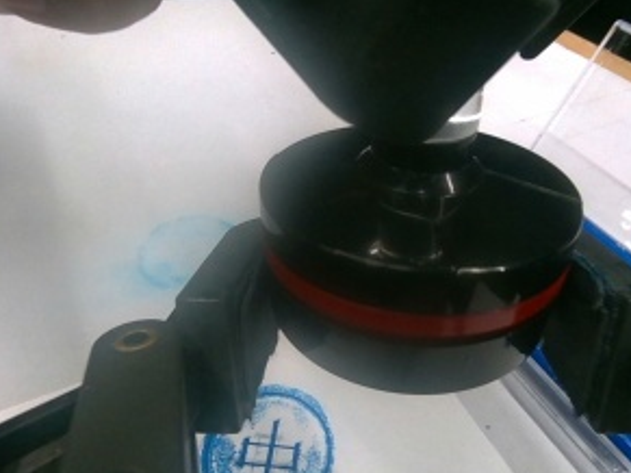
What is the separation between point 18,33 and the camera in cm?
35.4

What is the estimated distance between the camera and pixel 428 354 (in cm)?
7.1

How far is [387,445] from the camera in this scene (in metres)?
0.154

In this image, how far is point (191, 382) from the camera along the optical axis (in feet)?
0.226

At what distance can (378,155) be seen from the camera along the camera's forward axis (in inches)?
2.93

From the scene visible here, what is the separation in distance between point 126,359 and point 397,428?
0.118 metres

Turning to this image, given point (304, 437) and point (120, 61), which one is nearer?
point (304, 437)

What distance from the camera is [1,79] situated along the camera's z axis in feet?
1.013

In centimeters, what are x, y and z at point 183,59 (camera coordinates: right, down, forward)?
(-9.2, -12.5, 34.4)

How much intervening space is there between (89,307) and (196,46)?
23.8 centimetres

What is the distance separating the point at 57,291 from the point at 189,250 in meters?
0.052

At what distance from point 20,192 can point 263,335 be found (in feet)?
0.666

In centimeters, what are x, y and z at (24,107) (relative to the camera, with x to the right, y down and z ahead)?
(-16.5, -7.4, 28.8)

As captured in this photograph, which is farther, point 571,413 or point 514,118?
point 514,118

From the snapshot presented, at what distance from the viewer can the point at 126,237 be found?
0.218m

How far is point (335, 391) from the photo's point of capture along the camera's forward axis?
0.168 meters

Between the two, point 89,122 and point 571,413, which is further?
point 89,122

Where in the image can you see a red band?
(421, 324)
